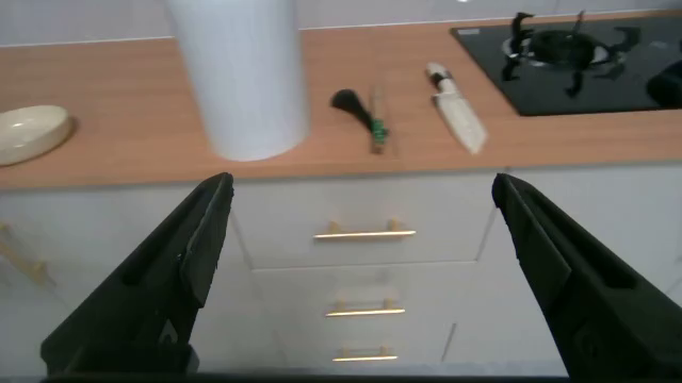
Question: depth of pixel (519, 61)
Answer: 0.628 meters

Question: Tell me how far into the scene pixel (27, 289) sits, measured from the camera.
Answer: 0.655 meters

Question: Distance of pixel (536, 28) relative to pixel (519, 61)?
Answer: 0.165 meters

Question: What is the depth value of pixel (310, 314)?
Answer: 0.694 meters

